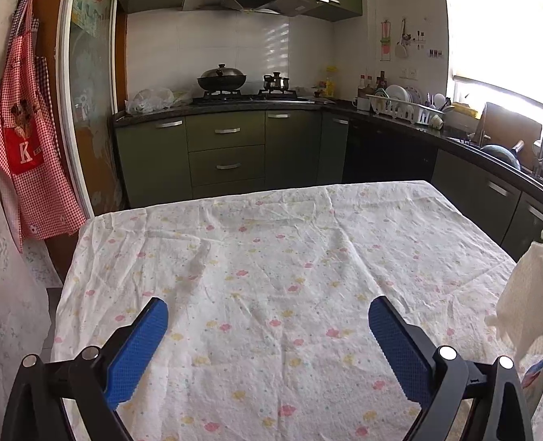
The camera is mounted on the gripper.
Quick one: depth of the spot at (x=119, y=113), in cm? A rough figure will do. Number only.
119
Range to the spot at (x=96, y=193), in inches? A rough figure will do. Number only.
33
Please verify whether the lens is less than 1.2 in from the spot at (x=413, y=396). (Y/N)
N
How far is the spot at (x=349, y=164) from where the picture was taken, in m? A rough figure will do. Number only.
1.39
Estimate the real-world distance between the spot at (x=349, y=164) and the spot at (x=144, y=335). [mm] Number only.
1459
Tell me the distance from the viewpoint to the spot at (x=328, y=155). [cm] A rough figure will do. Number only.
157
